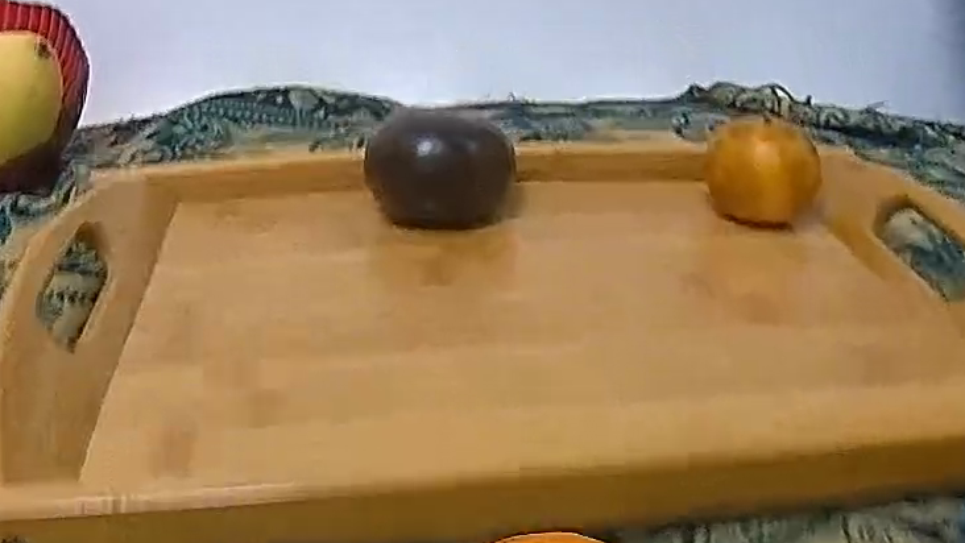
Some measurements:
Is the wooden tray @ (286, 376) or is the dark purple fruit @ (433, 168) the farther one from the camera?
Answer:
dark purple fruit
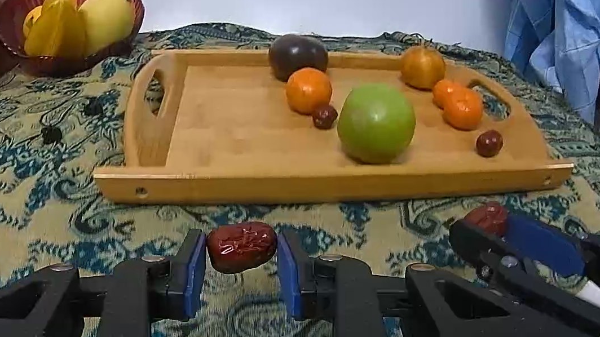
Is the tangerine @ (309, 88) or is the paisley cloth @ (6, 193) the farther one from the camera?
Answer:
tangerine
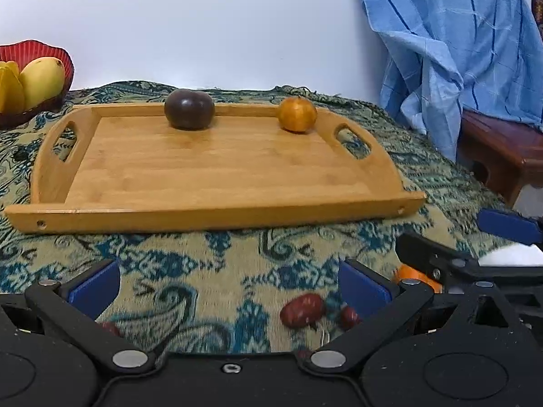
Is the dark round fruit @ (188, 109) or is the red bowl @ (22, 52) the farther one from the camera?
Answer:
red bowl
